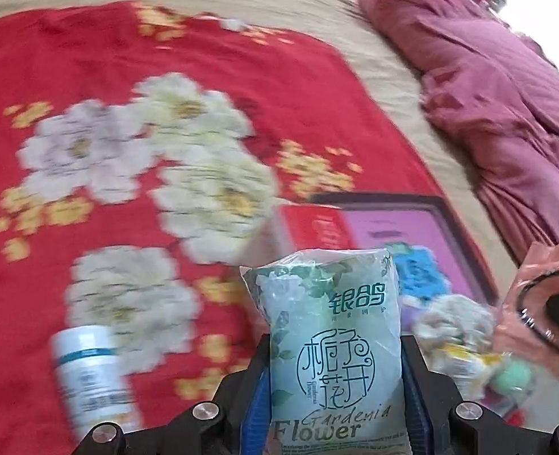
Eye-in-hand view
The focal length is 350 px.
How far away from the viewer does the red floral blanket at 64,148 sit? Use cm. 32.2
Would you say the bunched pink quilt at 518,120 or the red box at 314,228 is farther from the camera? bunched pink quilt
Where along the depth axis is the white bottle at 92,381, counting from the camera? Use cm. 18.5
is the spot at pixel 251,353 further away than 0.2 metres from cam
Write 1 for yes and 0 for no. 1
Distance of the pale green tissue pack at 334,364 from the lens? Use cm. 9.4
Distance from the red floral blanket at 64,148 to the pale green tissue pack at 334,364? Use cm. 36.2
